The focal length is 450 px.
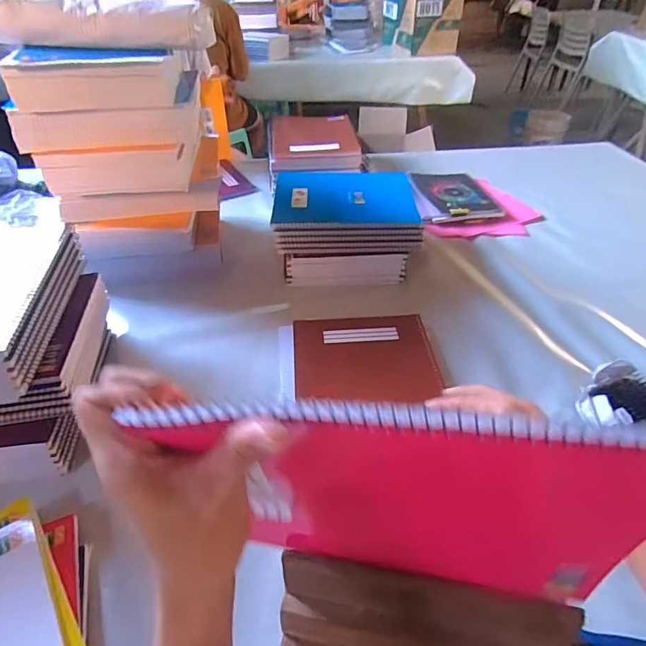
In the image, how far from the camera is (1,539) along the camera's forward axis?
42.5 centimetres

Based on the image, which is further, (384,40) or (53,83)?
(384,40)

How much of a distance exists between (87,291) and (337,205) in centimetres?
41.6

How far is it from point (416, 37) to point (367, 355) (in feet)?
6.836

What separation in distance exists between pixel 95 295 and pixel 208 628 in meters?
0.477

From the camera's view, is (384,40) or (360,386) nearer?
(360,386)

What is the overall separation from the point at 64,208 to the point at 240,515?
676mm

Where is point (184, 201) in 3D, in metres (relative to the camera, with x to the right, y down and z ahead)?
(-0.234, -0.206, 0.761)

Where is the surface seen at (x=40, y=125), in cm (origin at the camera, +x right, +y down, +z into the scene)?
(-39.2, -27.4, 62.4)

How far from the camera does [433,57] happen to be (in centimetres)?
217.2

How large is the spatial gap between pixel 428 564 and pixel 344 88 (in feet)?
7.865

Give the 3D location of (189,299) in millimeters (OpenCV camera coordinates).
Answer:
(-234, -42, 786)

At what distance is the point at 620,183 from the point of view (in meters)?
1.109

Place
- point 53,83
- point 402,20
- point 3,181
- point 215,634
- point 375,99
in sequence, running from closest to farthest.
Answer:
point 215,634 < point 53,83 < point 3,181 < point 402,20 < point 375,99

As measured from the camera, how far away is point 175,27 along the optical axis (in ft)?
1.929

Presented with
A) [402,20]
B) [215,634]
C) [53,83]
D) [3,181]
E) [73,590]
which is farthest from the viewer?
[402,20]

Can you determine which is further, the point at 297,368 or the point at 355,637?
the point at 297,368

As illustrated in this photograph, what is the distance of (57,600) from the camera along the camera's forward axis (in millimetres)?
391

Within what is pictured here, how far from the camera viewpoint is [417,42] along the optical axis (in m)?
2.143

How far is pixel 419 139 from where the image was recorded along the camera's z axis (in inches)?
84.09

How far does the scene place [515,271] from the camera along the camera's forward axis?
803 millimetres

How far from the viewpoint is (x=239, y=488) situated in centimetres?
20.5

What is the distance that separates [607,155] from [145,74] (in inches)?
50.32
